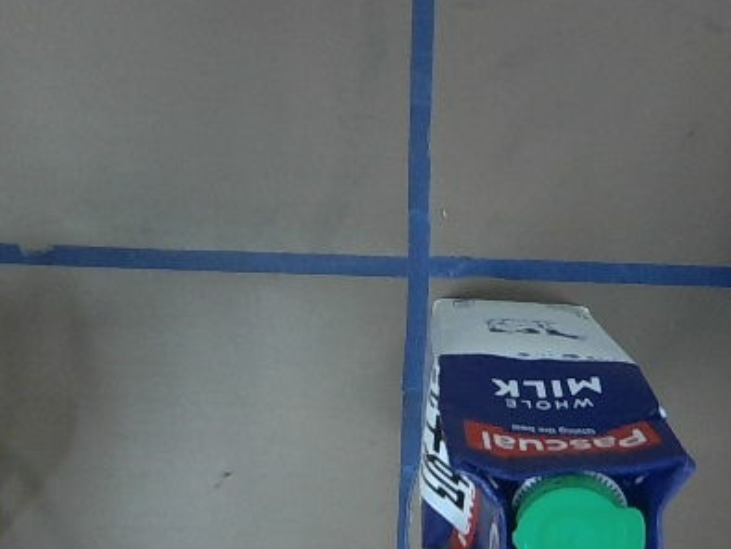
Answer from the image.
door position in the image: Not found.
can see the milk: Yes.
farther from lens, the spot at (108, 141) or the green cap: spot at (108, 141)
